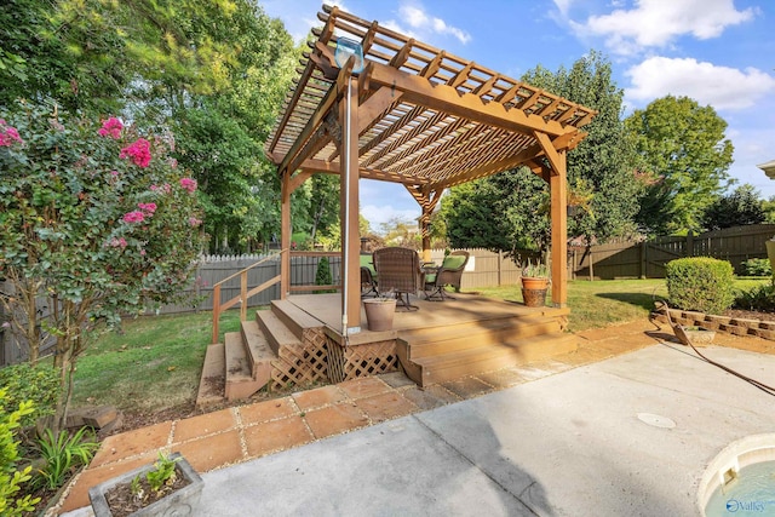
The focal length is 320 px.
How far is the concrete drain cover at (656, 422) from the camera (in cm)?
235.0
